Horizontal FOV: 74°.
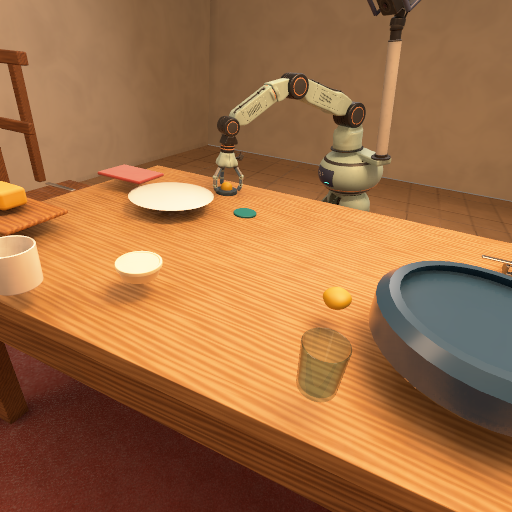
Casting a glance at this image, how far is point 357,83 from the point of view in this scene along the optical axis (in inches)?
180.05

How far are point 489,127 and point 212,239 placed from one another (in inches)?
179.89

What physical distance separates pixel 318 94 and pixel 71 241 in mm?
1173

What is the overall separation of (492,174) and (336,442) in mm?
5003

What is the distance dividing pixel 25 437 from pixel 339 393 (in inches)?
47.81

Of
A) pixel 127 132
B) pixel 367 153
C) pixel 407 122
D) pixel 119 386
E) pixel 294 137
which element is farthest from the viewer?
pixel 294 137

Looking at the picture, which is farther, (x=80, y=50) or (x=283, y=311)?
(x=80, y=50)

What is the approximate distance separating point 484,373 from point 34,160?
249.8 cm

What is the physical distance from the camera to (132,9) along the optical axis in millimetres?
3693

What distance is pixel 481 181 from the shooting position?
14.637ft

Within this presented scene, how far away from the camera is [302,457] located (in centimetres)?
55.0

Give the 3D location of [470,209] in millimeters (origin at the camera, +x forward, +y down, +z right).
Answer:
(3958, -539, 2487)

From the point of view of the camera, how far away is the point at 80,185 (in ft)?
7.430

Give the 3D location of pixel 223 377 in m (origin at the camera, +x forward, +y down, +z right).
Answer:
(0.628, 0.223, -0.060)

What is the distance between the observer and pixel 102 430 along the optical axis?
126.7 cm

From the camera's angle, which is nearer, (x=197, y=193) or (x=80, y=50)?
(x=197, y=193)

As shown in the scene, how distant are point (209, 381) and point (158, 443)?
819 mm

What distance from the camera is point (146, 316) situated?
0.757 m

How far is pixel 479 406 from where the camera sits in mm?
486

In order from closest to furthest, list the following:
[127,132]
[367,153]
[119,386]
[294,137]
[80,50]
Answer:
[119,386] < [367,153] < [80,50] < [127,132] < [294,137]

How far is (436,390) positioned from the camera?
1.709ft

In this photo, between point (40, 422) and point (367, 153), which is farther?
point (367, 153)

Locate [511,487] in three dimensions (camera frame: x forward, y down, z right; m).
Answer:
(0.498, 0.338, 0.373)
